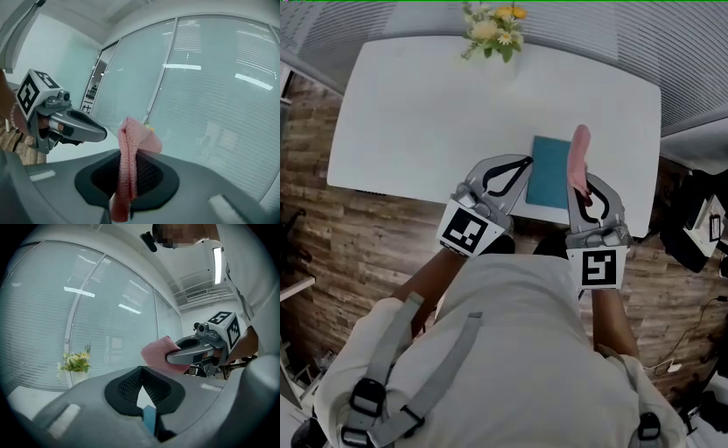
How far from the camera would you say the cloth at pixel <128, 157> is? 92 millimeters
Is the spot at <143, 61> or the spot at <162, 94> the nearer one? the spot at <162, 94>
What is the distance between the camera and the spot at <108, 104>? 1051 millimeters
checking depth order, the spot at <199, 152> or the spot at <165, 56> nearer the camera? the spot at <199, 152>
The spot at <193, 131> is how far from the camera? 479 millimeters
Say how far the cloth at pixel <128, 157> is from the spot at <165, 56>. 825 millimeters
